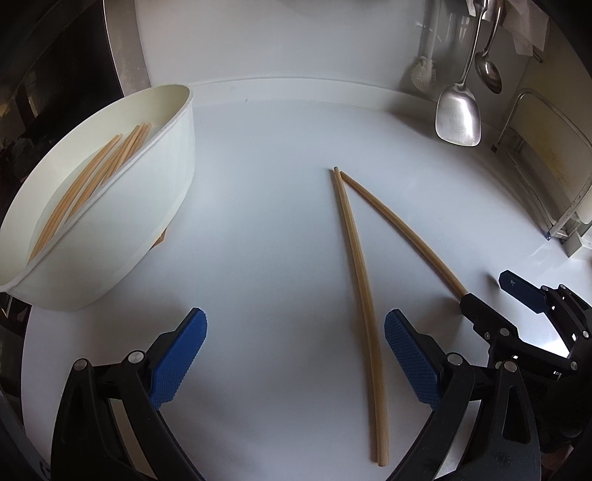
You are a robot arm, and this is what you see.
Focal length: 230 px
Operator: From the camera, how far is the spot at pixel [124, 345]?
1: 5.5 centimetres 2: 23.5 centimetres 3: 11.4 centimetres 4: 2.7 centimetres
Robot: 3
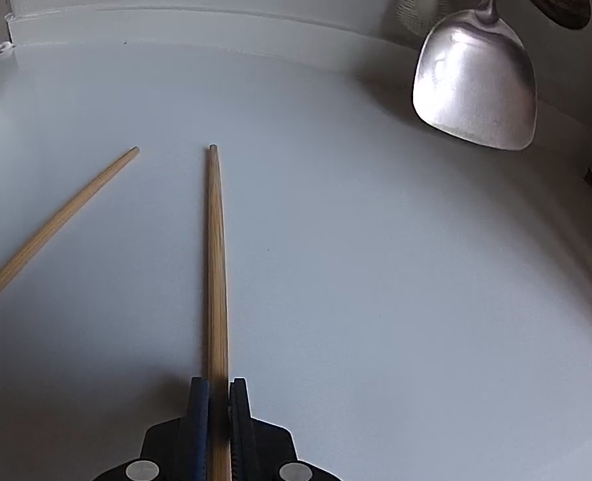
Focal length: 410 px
Operator: From the camera, how far is the spot at pixel [99, 87]?
1: 14.5 centimetres 2: 28.5 centimetres
Robot: 2
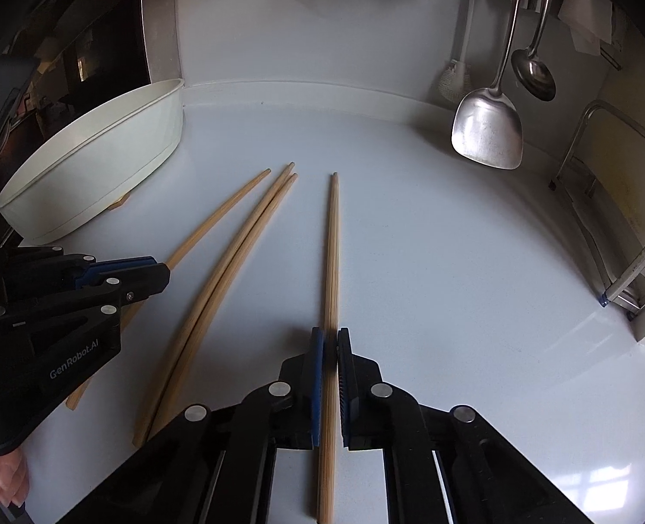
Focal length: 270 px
Operator: From the camera, how far is the spot at pixel [114, 370]?
1: 10.5 centimetres 2: 17.9 centimetres
Robot: 1
